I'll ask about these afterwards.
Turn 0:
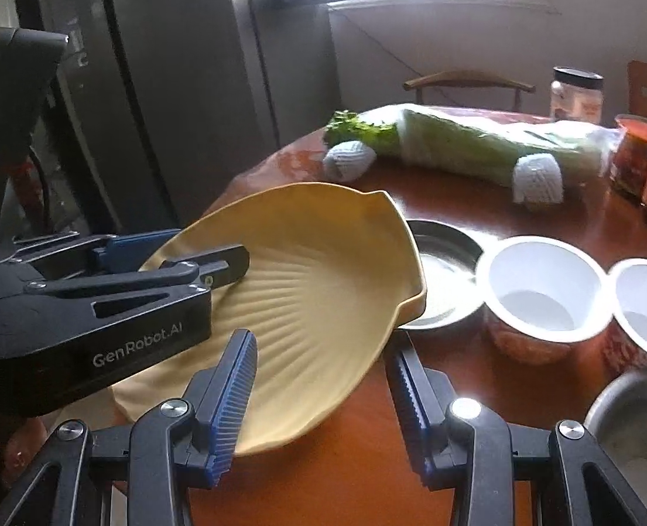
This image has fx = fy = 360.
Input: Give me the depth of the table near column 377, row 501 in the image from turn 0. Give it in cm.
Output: around 18.0 cm
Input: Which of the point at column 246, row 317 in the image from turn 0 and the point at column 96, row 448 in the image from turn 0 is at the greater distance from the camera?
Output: the point at column 246, row 317 in the image from turn 0
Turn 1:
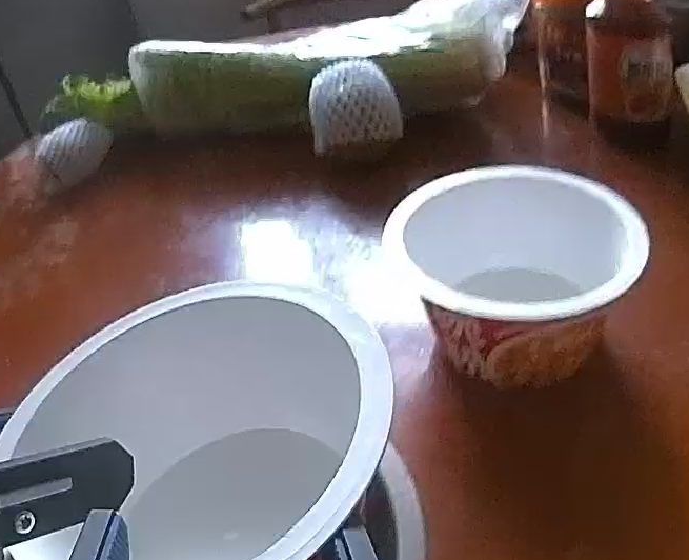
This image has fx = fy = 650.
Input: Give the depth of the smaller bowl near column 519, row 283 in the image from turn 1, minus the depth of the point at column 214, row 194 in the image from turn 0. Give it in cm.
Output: -84.0 cm
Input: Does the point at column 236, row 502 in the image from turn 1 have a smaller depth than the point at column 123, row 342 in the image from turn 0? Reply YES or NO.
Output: NO
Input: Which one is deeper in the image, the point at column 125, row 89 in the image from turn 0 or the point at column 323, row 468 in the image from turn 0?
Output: the point at column 125, row 89 in the image from turn 0
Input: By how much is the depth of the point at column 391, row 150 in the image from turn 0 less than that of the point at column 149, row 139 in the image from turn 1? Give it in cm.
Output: 9.0 cm
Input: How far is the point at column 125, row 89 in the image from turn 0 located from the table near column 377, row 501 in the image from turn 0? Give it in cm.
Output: around 127.9 cm
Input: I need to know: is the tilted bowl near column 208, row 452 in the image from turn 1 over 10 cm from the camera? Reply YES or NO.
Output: YES
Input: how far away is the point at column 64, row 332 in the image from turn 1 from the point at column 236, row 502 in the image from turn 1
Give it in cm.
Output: around 21.5 cm
